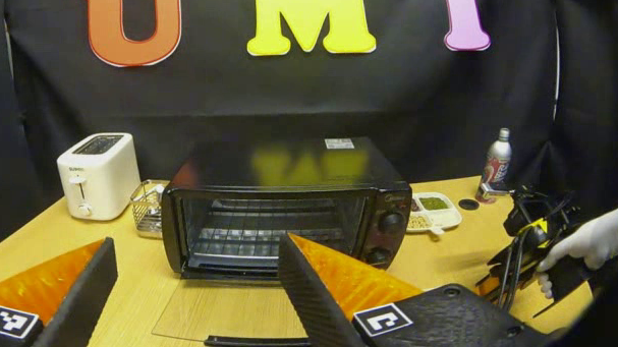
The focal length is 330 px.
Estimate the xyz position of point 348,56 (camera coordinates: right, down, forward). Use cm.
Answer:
(11.0, -31.1, 74.5)

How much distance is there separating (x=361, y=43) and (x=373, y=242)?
0.556m

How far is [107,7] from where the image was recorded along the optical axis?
0.587 m

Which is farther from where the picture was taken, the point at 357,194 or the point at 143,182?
the point at 143,182

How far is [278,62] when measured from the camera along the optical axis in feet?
2.382

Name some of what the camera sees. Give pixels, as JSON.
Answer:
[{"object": "open oven", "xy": [282, 203]}]

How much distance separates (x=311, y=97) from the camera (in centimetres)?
77.2

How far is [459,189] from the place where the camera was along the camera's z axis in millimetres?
730

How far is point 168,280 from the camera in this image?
1.466 feet

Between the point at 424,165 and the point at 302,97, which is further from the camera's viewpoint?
the point at 424,165

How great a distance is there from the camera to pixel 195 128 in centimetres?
75.8

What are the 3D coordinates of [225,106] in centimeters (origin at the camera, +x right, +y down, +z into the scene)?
(-20.0, -18.3, 74.9)

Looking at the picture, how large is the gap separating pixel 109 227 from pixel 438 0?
0.997 metres

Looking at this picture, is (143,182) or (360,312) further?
(143,182)

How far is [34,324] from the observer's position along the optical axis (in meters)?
0.058

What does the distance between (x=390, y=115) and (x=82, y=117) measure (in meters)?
0.814

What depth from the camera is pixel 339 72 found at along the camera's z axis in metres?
0.759

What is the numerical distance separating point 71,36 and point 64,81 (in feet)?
0.474
